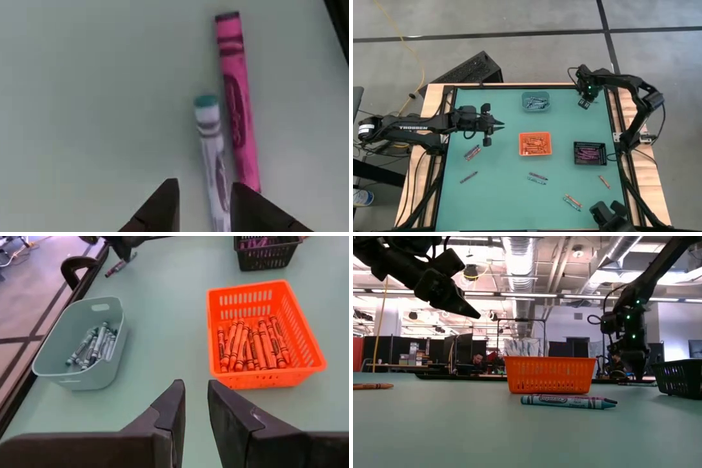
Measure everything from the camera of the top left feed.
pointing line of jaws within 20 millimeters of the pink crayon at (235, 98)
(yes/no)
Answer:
No.
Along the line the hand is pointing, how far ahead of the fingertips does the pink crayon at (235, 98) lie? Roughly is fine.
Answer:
The forward distance from the fingertips along the tool axis to the pink crayon at (235, 98) is 22 millimeters.
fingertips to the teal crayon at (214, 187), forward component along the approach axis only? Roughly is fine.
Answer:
The approach-axis offset between the TCP and the teal crayon at (214, 187) is 21 millimeters.
